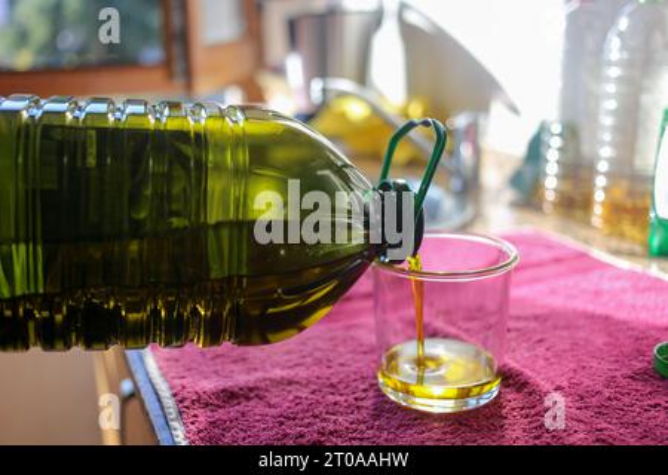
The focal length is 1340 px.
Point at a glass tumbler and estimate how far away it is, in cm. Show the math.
Pixel: (444, 322)
Opposite edges: (423, 410), (465, 235)
Apparent span = sqrt((465 - 423)^2 + (410 - 235)^2) = 180 px
Physical span: about 9.8 cm
Distance from the camera = focal length * physical span / apparent span = 1340 * 9.8 / 180 = 73.0 cm
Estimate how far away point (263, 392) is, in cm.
72.4
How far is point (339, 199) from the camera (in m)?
0.652
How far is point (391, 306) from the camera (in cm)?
72.4
